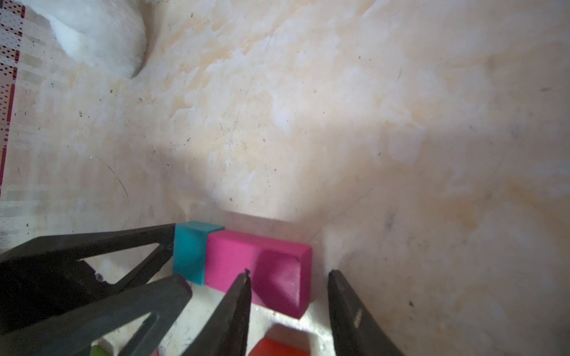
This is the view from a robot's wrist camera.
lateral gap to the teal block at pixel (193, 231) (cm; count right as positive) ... -5.8
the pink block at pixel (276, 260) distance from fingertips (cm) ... 1.4
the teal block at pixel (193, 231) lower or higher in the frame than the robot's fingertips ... higher
